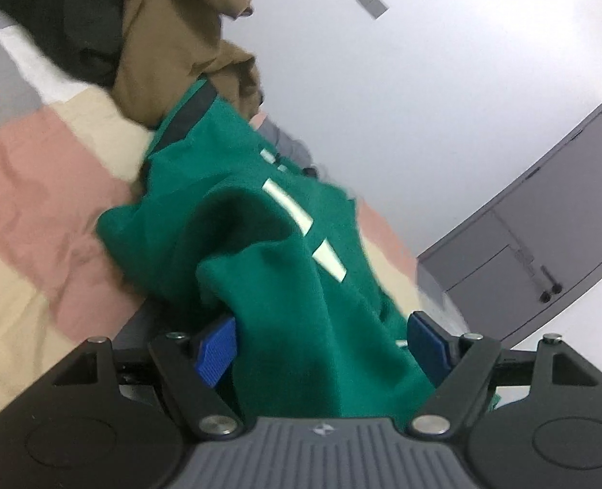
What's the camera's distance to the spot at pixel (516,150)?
Around 1.99 m.
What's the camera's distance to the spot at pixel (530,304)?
Around 1.50 m.
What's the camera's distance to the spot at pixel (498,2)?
Around 1.49 m.
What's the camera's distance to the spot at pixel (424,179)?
Around 2.11 m.
